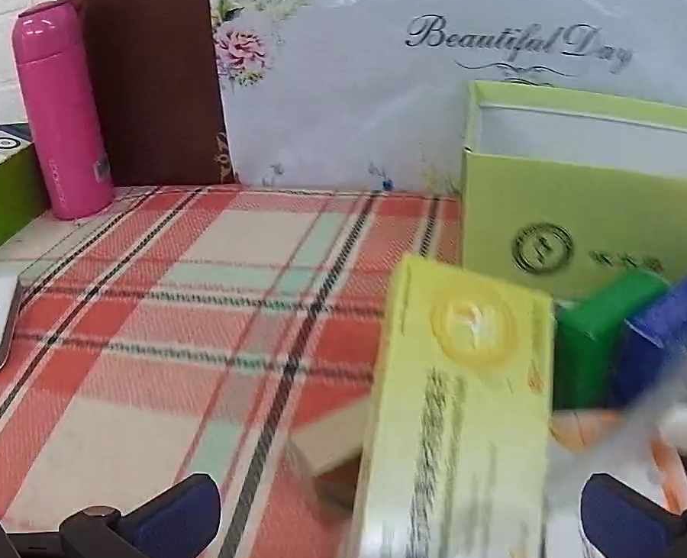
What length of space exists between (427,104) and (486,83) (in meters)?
0.049

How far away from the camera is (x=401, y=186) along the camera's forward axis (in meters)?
0.476

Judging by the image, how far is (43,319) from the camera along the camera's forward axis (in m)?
0.335

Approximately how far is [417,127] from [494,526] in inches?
13.39

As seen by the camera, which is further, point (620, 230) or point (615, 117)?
point (615, 117)

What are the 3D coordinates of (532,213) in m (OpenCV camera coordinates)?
(0.101, -0.037, 0.296)

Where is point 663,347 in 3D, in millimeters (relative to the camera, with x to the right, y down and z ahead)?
(132, 26, 208)

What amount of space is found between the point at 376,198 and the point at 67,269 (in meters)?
0.245

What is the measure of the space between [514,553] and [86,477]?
0.619 feet

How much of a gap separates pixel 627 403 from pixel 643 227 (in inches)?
4.23

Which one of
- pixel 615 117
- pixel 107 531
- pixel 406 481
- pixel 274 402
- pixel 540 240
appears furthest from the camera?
pixel 615 117

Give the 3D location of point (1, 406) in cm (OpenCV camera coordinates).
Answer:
(-19.4, 6.5, 27.1)

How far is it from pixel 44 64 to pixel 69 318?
227mm

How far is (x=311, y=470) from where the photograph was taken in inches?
7.77

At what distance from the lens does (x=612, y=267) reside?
0.986ft

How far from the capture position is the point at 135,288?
0.357 metres

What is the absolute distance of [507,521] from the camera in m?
0.176

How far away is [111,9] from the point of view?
1.441 feet

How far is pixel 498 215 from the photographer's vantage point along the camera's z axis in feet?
0.988

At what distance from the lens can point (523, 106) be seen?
1.347ft

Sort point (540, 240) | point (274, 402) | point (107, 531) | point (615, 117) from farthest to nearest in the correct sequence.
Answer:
point (615, 117) > point (540, 240) > point (274, 402) > point (107, 531)

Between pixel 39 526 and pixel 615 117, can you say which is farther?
pixel 615 117

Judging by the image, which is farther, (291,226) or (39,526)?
(291,226)
